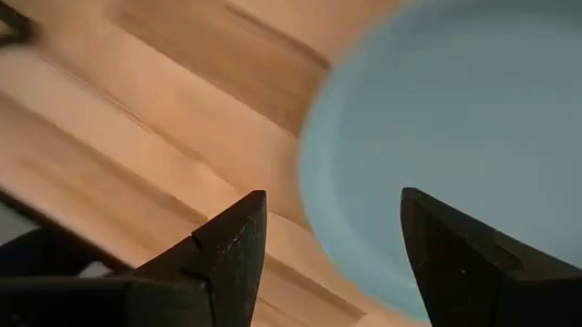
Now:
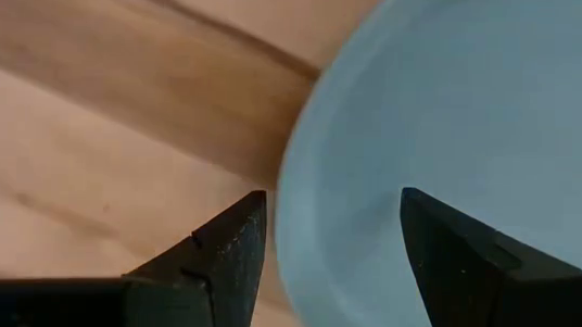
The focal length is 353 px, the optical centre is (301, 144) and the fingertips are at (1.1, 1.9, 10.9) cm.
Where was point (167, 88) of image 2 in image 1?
[250, 71]
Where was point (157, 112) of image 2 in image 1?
[244, 86]
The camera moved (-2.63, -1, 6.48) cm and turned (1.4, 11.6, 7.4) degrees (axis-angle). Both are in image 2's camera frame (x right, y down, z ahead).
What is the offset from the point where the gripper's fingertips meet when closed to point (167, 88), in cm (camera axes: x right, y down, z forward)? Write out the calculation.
In image 1: (250, 71)
Lens distortion: small
Without the rotation = (250, 71) rotated by (-1.4, -11.6, -7.4) degrees = (165, 89)
Shift in x = 165 - 167 = -2 px, too small to triangulate
Depth ~ 11.2 cm
Right of the camera = (x - centre x) * depth / focal length = (167 - 301) * 11.2 / 353 = -4.3 cm
Down from the camera = (y - centre y) * depth / focal length = (88 - 144) * 11.2 / 353 = -1.8 cm
Offset = (right, down, depth) - fingertips = (-4.3, -1.8, 11.2) - (1.1, 1.9, 10.9) = (-5.4, -3.7, 0.3) cm
Between the fingers? no
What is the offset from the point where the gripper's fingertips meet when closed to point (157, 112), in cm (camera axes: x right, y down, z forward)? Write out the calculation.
In image 1: (244, 86)
Lens distortion: small
Without the rotation = (244, 86) rotated by (-1.4, -11.6, -7.4) degrees = (161, 105)
Shift in y = 105 - 112 = -7 px, too small to triangulate
Depth ~ 11.5 cm
Right of the camera = (x - centre x) * depth / focal length = (157 - 301) * 11.5 / 353 = -4.7 cm
Down from the camera = (y - centre y) * depth / focal length = (112 - 144) * 11.5 / 353 = -1.0 cm
Offset = (right, down, depth) - fingertips = (-4.7, -1.0, 11.5) - (1.1, 1.9, 10.9) = (-5.8, -2.9, 0.6) cm
Between the fingers? no
